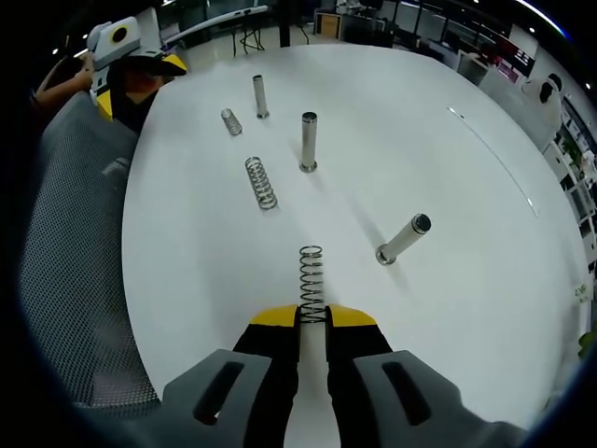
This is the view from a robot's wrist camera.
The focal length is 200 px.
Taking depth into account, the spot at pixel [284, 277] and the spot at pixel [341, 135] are 17 centimeters apart.
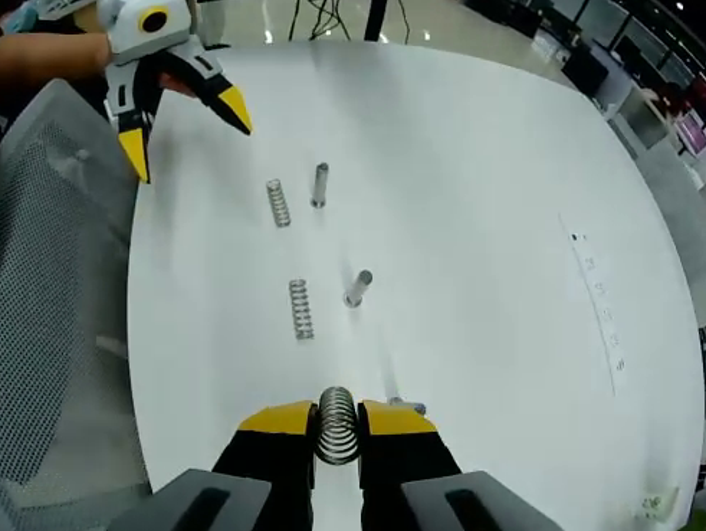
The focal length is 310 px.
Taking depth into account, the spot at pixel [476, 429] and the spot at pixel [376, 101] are 44 centimeters apart.
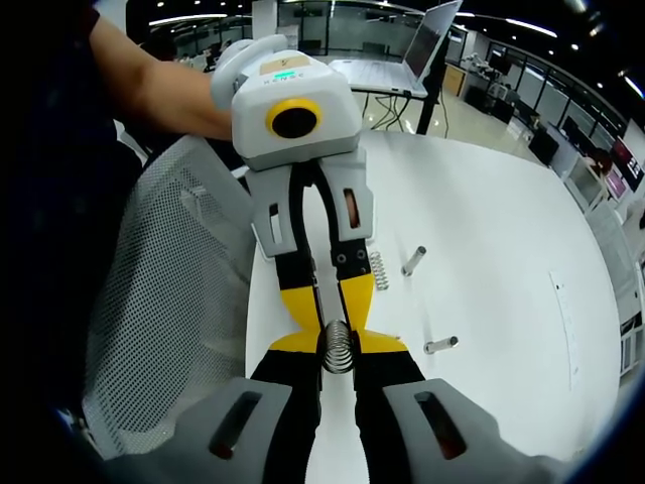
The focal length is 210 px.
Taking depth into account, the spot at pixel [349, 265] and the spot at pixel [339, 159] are 7 centimeters apart.
